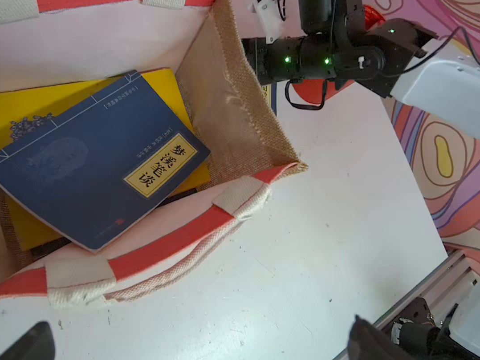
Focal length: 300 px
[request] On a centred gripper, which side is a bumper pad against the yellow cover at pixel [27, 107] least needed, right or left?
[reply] Right.
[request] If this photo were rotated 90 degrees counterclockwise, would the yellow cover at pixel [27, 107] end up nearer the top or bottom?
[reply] Bottom.
